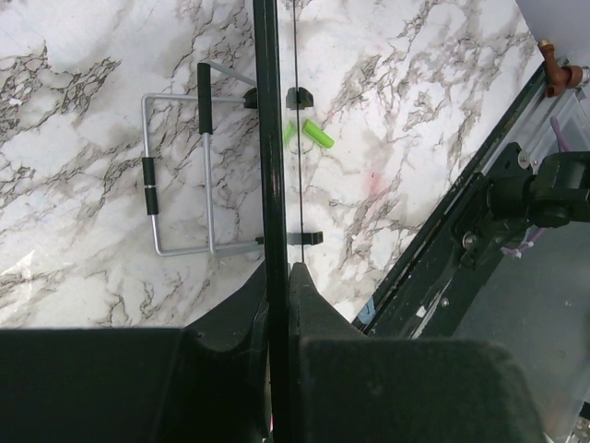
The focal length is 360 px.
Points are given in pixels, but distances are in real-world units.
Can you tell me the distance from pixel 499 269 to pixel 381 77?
352mm

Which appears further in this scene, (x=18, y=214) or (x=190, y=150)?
(x=190, y=150)

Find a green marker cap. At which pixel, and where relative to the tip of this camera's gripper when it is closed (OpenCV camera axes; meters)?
(317, 135), offset (0.029, -0.122, 0.263)

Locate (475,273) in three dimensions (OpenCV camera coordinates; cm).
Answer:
(26.9, 7.2, 54.3)

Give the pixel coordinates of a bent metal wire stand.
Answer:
(175, 174)

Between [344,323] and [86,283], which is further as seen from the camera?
[86,283]

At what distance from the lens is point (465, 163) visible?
21.06 inches

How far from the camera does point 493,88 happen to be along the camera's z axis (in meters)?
0.560

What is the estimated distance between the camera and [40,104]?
0.997 feet

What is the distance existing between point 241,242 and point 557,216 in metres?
0.376

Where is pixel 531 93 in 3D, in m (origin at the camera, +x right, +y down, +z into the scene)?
(0.396, -0.223, 0.604)

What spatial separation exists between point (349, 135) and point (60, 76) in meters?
0.302

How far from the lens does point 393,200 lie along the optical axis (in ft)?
1.559

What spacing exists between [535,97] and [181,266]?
63.4 centimetres

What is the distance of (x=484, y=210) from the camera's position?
537mm

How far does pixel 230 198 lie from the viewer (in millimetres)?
378

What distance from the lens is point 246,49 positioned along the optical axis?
38.3 cm

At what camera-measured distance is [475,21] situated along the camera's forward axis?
0.539 meters

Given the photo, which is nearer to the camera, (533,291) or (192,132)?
(192,132)
